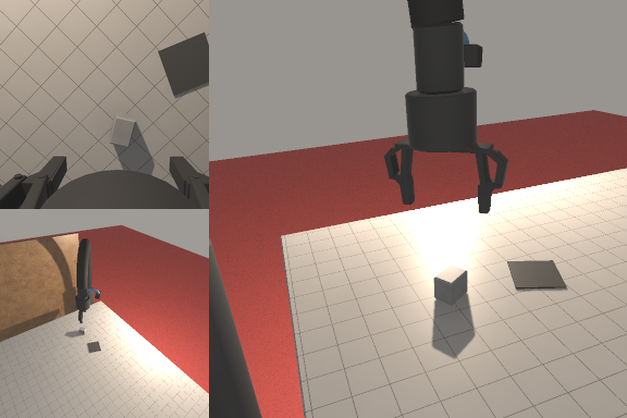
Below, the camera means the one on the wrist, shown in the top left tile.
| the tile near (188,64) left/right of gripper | Right. |
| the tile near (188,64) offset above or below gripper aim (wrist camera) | Up 8.3cm. |
